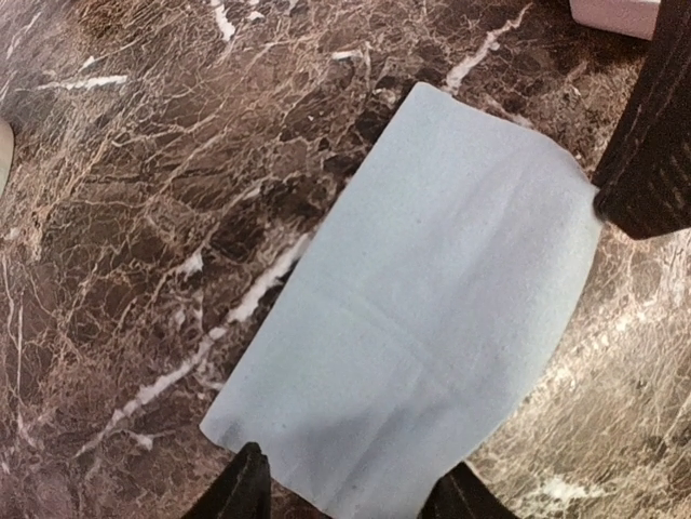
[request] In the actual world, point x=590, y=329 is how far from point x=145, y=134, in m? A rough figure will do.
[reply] About 0.18 m apart.
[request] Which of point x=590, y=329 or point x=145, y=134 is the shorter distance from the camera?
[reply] Should be point x=590, y=329.
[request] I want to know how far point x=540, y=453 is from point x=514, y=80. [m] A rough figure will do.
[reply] Around 0.13 m, point to point.
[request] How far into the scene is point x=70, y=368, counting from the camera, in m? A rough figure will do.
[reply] It's about 0.13 m away.
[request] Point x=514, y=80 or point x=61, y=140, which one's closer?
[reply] Point x=514, y=80, I think.
